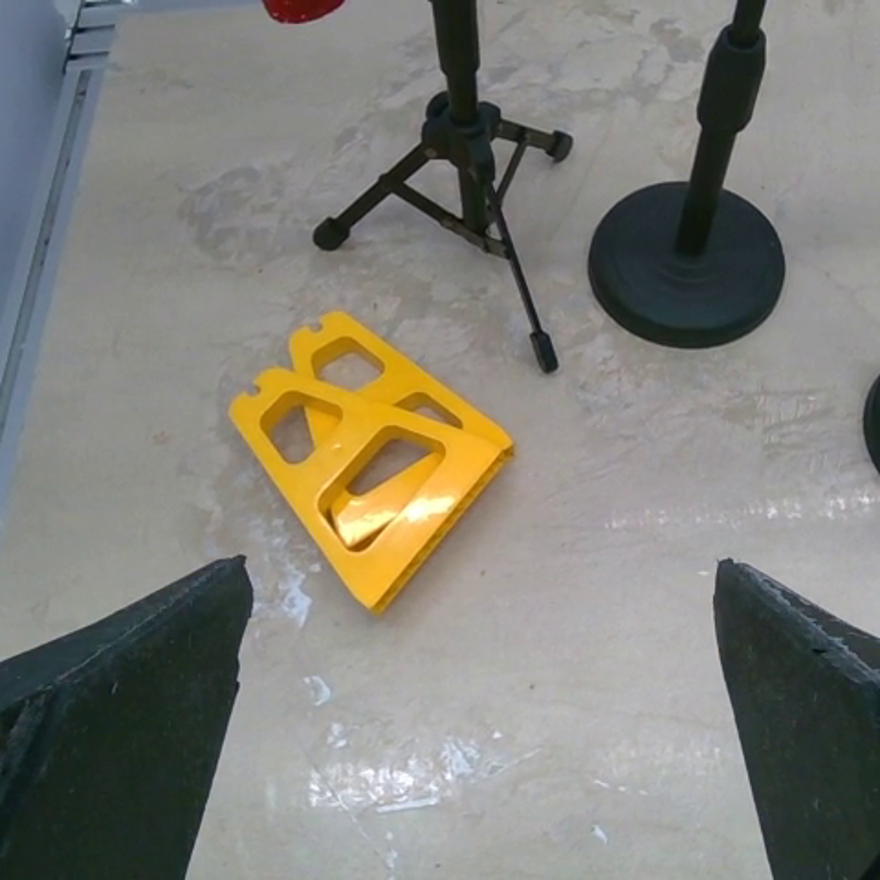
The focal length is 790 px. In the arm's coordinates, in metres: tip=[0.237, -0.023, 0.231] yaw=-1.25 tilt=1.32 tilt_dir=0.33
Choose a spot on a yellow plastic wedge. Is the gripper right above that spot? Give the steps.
Yellow plastic wedge: at (365, 453)
Where the gripper would land: (523, 736)
Offset right in the image ≈ -0.073 m
Offset up in the image ≈ 0.125 m
Image right, in the arm's axes = (cos(yaw), sin(yaw)) = (cos(-1.25), sin(-1.25)) = (0.315, -0.949)
Image up, in the arm's axes = (-sin(yaw), cos(yaw)) = (0.949, 0.315)
Move = offset right * image right + offset up * image up = -0.073 * (0.315, -0.949) + 0.125 * (0.949, 0.315) = (0.096, 0.109) m
Goal = tip + move = (0.237, -0.023) + (0.096, 0.109) = (0.333, 0.086) m
Length of the move = sqrt(0.096^2 + 0.109^2) = 0.145 m
Lined up (within 0.02 m)? 0.145 >= 0.02, so no
